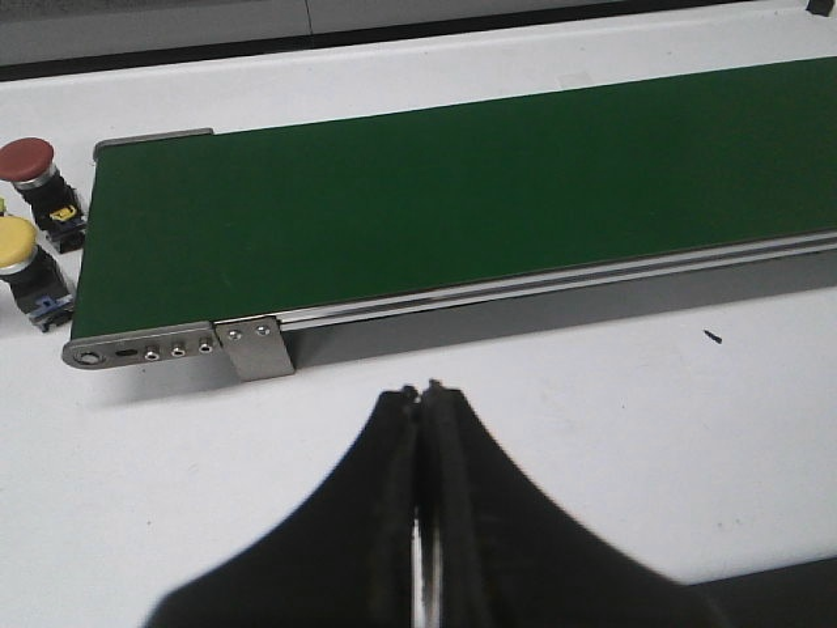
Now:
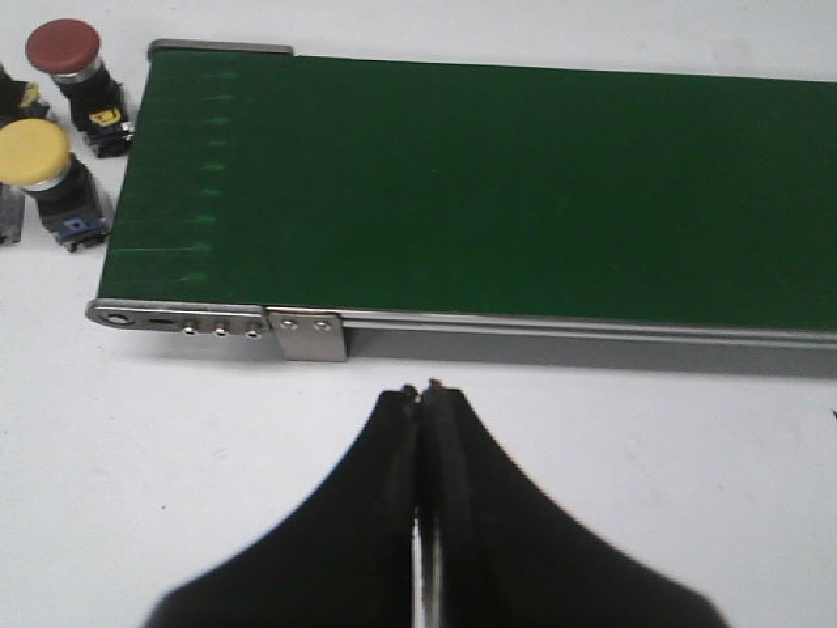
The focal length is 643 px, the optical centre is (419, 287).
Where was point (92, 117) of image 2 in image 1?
[52, 215]
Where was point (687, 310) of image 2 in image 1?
[553, 263]
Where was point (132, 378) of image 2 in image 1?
[109, 422]
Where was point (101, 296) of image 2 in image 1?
[73, 338]
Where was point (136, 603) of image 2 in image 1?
[135, 607]
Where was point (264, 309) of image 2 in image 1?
[213, 323]
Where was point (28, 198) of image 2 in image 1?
[2, 295]
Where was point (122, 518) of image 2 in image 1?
[114, 539]
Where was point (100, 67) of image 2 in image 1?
[55, 173]
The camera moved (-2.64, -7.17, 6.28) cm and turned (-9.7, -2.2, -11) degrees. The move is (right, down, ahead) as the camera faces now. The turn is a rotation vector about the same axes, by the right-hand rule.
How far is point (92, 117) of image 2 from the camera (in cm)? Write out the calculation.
Match in image 1: (52, 215)
Lens distortion: small
Corrected for the turn = (52, 215) rotated by (9.7, 2.2, 11) degrees = (100, 36)
Parallax in y = 36 − 117 = -81 px
Pixels from centre = 36 − 287 = -251 px
Depth = (focal length × move down − pixels from centre × move ahead) / parallax = (643 × (-7.17) − (-251) × 6.28) / (-81) = (-4610.31 − (-1576.28)) / (-81) = -3034.03 / (-81) = 37.5 cm
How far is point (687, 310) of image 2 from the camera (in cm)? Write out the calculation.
Match in image 1: (553, 263)
Lens distortion: small
Corrected for the turn = (553, 263) rotated by (9.7, 2.2, 11) degrees = (594, 182)
Parallax in y = 182 − 310 = -128 px
Pixels from centre = 182 − 287 = -105 px
Depth = (focal length × move down − pixels from centre × move ahead) / parallax = (643 × (-7.17) − (-105) × 6.28) / (-128) = (-4610.31 − (-659.4)) / (-128) = -3950.91 / (-128) = 30.9 cm
